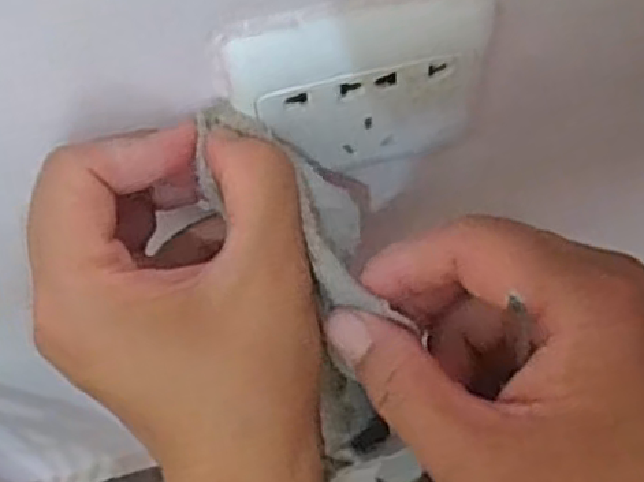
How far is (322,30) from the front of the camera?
0.228 metres

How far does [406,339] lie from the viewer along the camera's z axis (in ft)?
0.758

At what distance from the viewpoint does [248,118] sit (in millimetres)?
249

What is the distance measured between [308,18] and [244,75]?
0.026 meters

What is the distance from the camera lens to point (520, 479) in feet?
0.690

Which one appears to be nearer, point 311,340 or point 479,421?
point 479,421

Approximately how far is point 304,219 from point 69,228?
6.6 cm

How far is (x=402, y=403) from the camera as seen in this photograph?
0.224 metres

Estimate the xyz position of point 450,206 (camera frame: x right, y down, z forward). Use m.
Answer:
(0.053, -0.015, 0.334)

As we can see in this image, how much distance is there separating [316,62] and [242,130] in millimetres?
33

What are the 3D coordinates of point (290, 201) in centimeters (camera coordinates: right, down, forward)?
(-0.9, -1.2, 24.2)

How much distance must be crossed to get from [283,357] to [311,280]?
23mm

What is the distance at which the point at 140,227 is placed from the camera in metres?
0.273

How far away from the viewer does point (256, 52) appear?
23.1cm

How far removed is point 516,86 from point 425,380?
0.119 metres

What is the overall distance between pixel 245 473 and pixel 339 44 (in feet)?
0.400

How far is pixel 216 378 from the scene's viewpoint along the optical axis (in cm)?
22.7

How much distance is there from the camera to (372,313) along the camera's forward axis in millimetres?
236

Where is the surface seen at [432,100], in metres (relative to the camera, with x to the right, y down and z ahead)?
(0.036, -0.047, 0.263)
